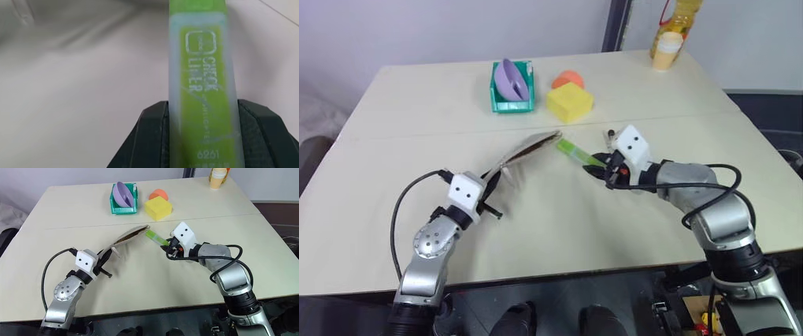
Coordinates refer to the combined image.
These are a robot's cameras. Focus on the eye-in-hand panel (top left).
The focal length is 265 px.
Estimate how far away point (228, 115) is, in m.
0.08
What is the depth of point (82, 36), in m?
0.23
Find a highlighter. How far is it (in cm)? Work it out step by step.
Pixel: (204, 103)
Endpoints: (169, 88), (235, 86)
Size in the image = √((235 − 169)² + (88 − 86)²) = 66 px
True size ≈ 2.2 cm
Distance from the camera = focal length × true size ÷ size in the image = 265 × 2.2 ÷ 66 = 8.8 cm
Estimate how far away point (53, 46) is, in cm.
22.0
